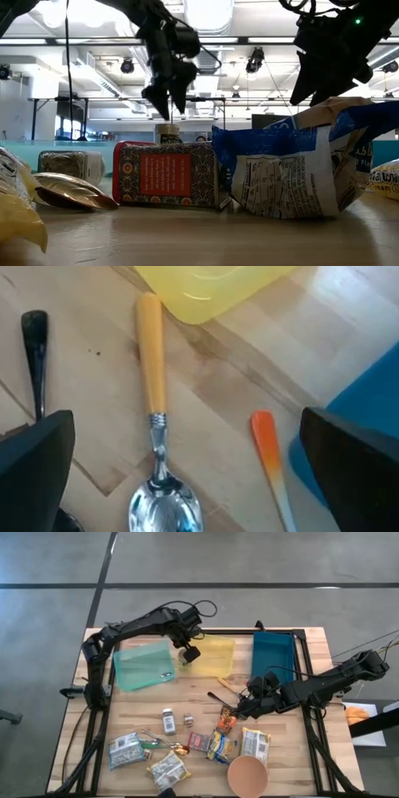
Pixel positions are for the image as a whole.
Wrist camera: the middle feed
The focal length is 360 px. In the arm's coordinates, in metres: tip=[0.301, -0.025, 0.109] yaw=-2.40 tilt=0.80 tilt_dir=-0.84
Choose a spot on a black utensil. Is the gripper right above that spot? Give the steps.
Black utensil: pixel (34, 355)
Where the gripper would land: (178, 480)
Error right in the image ≈ -0.098 m
Error up in the image ≈ 0.081 m
Image right, in the arm's axes = (cos(yaw), sin(yaw)) = (cos(-2.40), sin(-2.40)) = (-0.737, -0.675)
Image up, in the arm's axes = (-sin(yaw), cos(yaw)) = (0.675, -0.737)
Move = error right × image right + error up × image up = -0.098 × (-0.737, -0.675) + 0.081 × (0.675, -0.737) = (0.127, 0.006) m
Goal = tip + move = (0.301, -0.025) + (0.127, 0.006) = (0.428, -0.019) m
Length of the move = √(0.127² + 0.006²) = 0.127 m
Lined up (within 0.02 m)? 0.127 ≥ 0.02, so no
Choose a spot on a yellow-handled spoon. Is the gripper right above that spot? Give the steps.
Yellow-handled spoon: pixel (157, 442)
Where the gripper would land: (178, 480)
Error right in the image ≈ -0.012 m
Error up in the image ≈ 0.024 m
Image right, in the arm's axes = (cos(yaw), sin(yaw)) = (cos(-2.40), sin(-2.40)) = (-0.737, -0.675)
Image up, in the arm's axes = (-sin(yaw), cos(yaw)) = (0.675, -0.737)
Move = error right × image right + error up × image up = -0.012 × (-0.737, -0.675) + 0.024 × (0.675, -0.737) = (0.025, -0.010) m
Goal = tip + move = (0.301, -0.025) + (0.025, -0.010) = (0.326, -0.035) m
Length of the move = √(0.025² + (-0.010)²) = 0.027 m
Lined up (within 0.02 m)? 0.027 ≥ 0.02, so no
